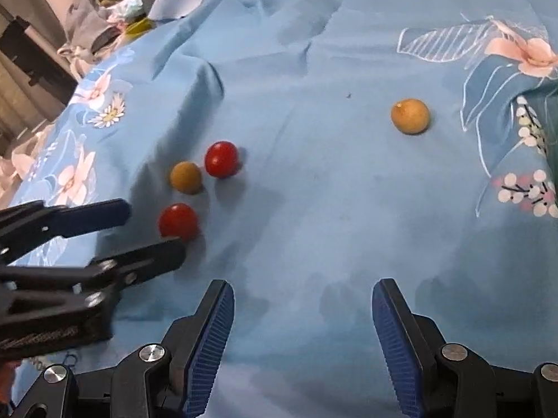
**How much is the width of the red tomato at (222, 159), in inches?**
About 1.0 in.

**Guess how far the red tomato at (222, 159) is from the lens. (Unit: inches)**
About 10.0 in.

